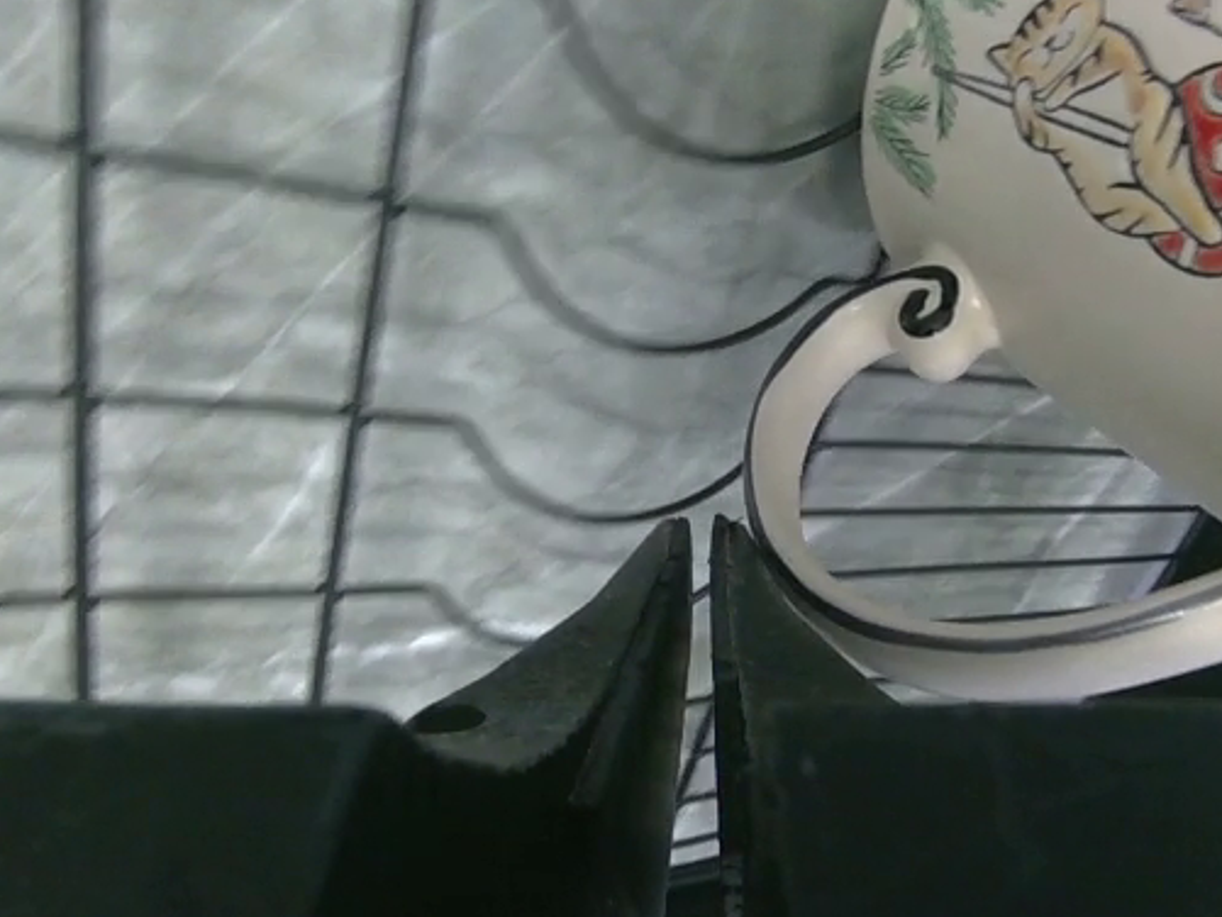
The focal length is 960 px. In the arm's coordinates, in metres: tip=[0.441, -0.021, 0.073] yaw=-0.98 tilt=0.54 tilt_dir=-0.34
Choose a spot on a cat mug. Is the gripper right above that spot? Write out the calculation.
Cat mug: at (1154, 159)
Spot straight below the gripper: (589, 380)
Error right in the picture ≈ 0.053 m
Error up in the picture ≈ 0.059 m
Picture right, in the arm's axes = (cos(yaw), sin(yaw)) = (cos(-0.98), sin(-0.98)) = (0.557, -0.830)
Picture up, in the arm's axes = (-sin(yaw), cos(yaw)) = (0.830, 0.557)
Move = error right × picture right + error up × picture up = 0.053 × (0.557, -0.830) + 0.059 × (0.830, 0.557) = (0.078, -0.011) m
Target = tip + move = (0.441, -0.021) + (0.078, -0.011) = (0.519, -0.032) m
Length of the move = √(0.078² + (-0.011)²) = 0.079 m
Lined up (within 0.02 m)? 0.079 ≥ 0.02, so no
